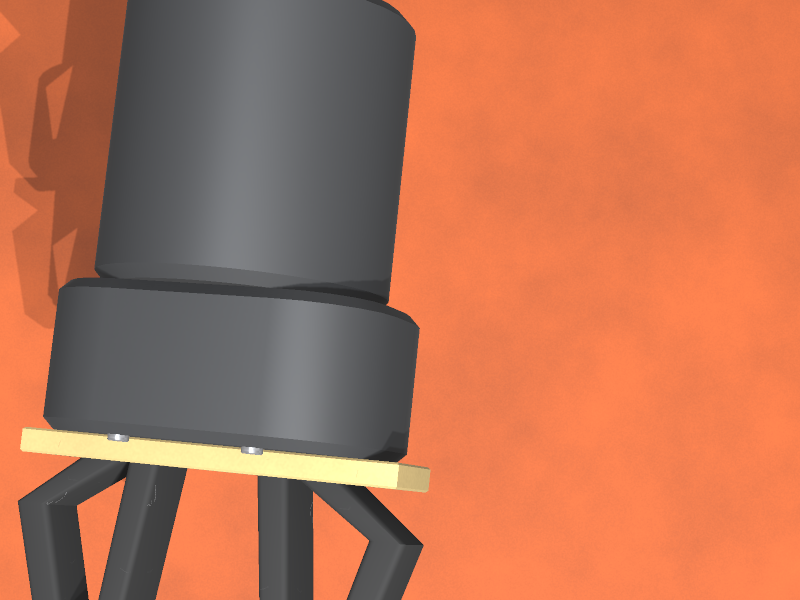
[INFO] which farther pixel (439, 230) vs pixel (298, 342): Pixel (439, 230).
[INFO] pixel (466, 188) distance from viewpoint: 73.6 cm.
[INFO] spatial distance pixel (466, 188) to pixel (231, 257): 36.7 cm.
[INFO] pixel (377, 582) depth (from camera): 38.3 cm.
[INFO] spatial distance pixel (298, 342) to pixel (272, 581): 5.8 cm.
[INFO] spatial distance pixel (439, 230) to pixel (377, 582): 36.3 cm.
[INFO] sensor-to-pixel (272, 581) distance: 39.0 cm.
